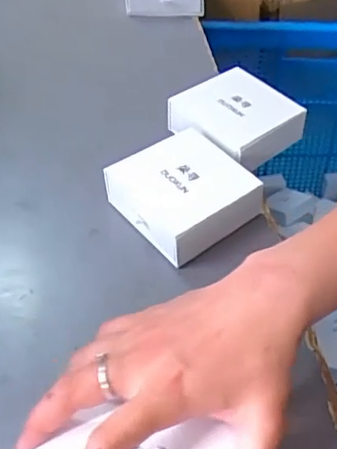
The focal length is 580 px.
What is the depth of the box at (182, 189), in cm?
47.0
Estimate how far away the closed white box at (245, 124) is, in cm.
53.6
